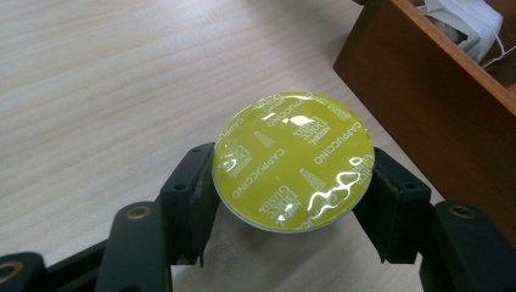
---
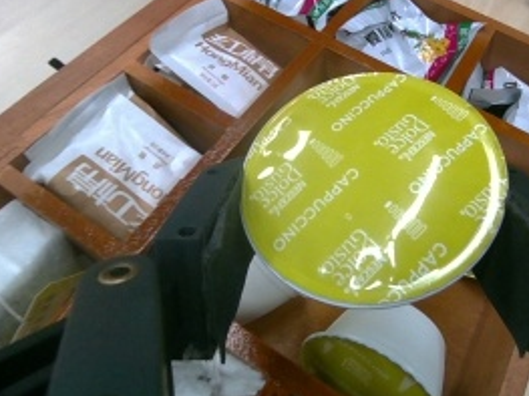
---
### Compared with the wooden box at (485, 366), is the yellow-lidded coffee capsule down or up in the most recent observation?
Up.

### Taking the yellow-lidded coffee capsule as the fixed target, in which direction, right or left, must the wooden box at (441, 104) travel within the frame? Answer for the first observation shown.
Left.

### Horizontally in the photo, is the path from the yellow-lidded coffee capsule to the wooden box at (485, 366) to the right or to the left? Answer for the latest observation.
Right.

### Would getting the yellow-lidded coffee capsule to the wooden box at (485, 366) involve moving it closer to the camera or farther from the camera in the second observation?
Farther.

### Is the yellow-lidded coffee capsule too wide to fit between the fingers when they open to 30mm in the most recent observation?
Yep.

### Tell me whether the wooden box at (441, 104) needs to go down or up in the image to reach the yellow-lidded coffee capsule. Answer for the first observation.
Down.

